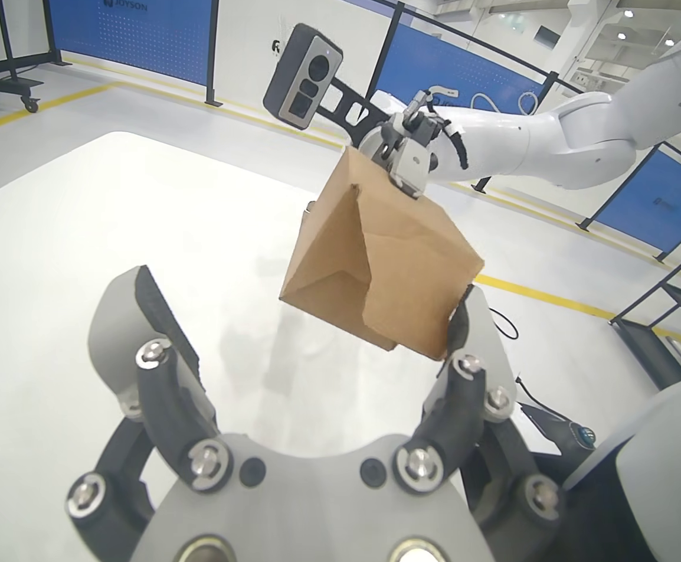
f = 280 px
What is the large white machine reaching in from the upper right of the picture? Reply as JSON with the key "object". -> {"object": "robot arm"}
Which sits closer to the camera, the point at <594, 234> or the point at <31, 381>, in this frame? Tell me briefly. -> The point at <31, 381> is in front.
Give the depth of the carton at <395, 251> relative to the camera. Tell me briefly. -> I'd estimate 0.121 m.
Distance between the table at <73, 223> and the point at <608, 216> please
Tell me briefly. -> Best guess: 4.507 m.
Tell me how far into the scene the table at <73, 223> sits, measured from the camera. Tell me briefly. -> Approximately 0.305 m.
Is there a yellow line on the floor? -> Yes, there is a yellow line on the floor.
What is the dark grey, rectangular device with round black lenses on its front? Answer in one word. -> Camera
